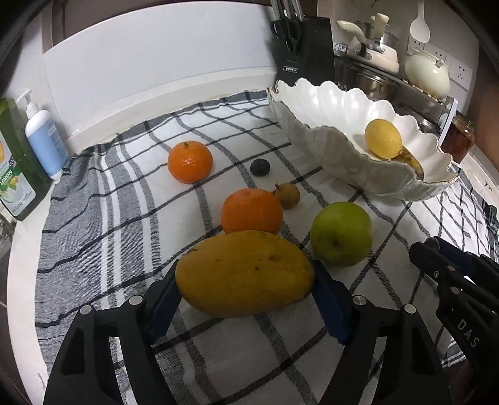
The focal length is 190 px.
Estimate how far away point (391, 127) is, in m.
0.189
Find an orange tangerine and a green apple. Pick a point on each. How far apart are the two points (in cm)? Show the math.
Orange tangerine: at (252, 211), depth: about 12.3 cm
Green apple: at (341, 234), depth: about 11.2 cm
Offset in the image plane: about 5.9 cm
Depth offset = 12.3 - 11.2 = 1.1 cm
Distance = sqrt(offset in the image plane^2 + depth offset^2) = sqrt(5.9^2 + 1.1^2) = 6.0 cm
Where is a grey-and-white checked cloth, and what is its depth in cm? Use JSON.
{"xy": [125, 224], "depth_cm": 16.2}
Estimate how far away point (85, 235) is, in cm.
14.9
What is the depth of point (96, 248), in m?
0.142
